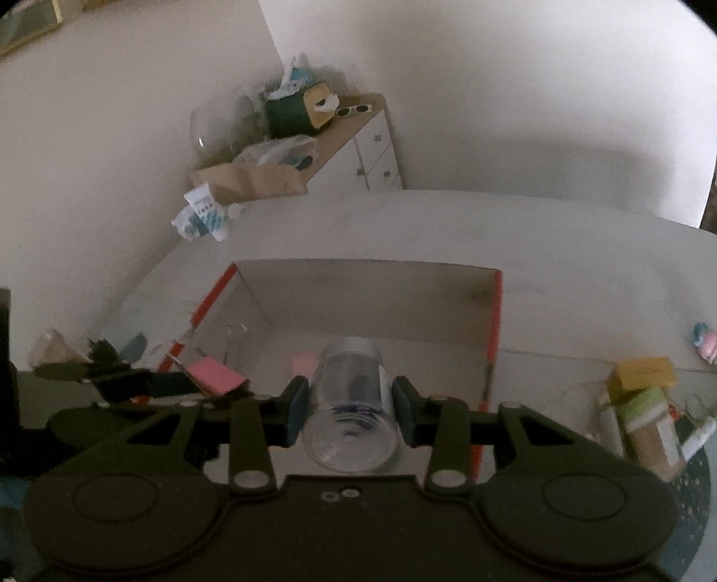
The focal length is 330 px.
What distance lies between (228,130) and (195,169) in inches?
5.23

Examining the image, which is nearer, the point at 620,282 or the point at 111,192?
the point at 620,282

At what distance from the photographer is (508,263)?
0.390 meters

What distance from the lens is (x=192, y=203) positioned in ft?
1.876

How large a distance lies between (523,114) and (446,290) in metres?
0.955

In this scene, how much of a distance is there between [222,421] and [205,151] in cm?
80.9

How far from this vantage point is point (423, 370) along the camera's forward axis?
1.057 feet

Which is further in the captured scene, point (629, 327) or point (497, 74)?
point (497, 74)

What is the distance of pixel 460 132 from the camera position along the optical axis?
3.250 ft

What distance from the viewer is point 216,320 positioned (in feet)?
1.095

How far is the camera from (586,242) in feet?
1.225

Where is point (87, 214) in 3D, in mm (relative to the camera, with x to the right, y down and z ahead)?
(-566, -196, 526)

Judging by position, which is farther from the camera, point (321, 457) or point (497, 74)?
point (497, 74)

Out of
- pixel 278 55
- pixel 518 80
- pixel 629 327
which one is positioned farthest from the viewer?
pixel 278 55

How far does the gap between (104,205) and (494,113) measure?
1.140 meters

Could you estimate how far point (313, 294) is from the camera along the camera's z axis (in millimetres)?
350

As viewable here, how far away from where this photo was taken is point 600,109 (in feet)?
2.299

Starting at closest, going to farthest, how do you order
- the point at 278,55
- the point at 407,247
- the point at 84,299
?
1. the point at 407,247
2. the point at 84,299
3. the point at 278,55

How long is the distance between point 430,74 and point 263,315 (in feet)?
3.171

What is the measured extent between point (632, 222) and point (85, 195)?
3.349 feet

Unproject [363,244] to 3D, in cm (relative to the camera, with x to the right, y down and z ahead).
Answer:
(1.6, -9.2, 49.3)

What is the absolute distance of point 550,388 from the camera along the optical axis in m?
0.269

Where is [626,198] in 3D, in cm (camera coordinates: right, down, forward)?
(99.9, -39.5, 86.2)
